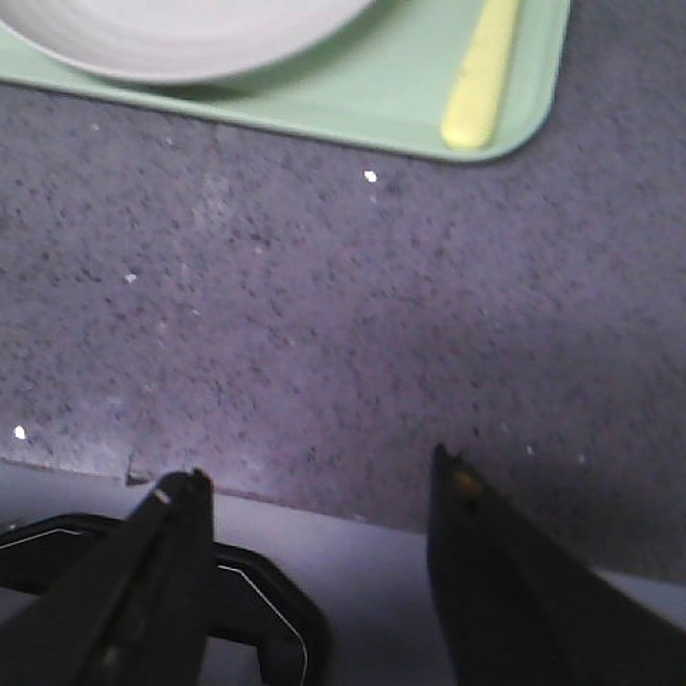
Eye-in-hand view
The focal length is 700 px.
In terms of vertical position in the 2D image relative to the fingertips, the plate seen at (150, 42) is further up.
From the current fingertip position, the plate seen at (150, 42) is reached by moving 7.5 cm to the left, 7.9 cm up and 25.1 cm forward.
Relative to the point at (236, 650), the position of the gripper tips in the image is higher.
